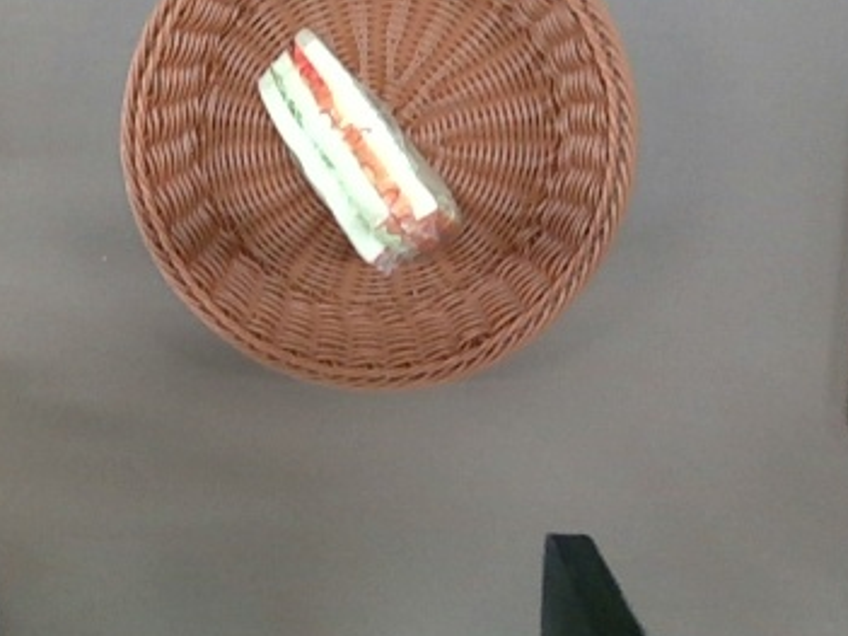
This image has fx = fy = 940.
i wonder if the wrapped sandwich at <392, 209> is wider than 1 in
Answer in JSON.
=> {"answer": true}
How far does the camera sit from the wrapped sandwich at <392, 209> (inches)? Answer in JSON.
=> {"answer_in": 18.6}
